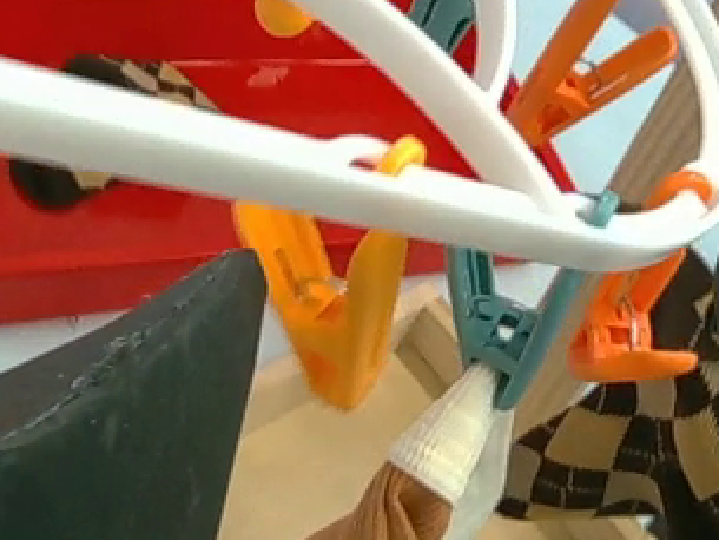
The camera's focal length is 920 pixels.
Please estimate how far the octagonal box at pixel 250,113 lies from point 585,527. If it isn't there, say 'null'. null
